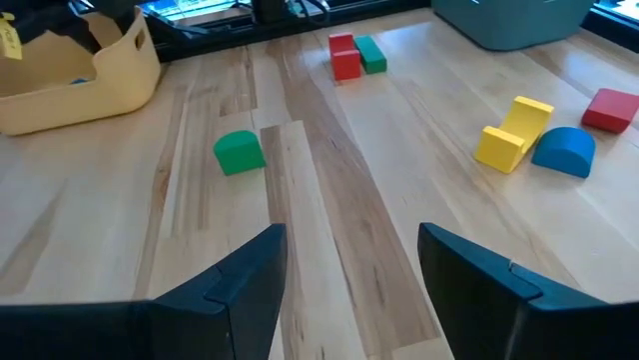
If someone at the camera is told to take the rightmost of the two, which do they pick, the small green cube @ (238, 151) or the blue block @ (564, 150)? the blue block
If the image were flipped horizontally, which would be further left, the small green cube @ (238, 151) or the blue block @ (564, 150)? the blue block
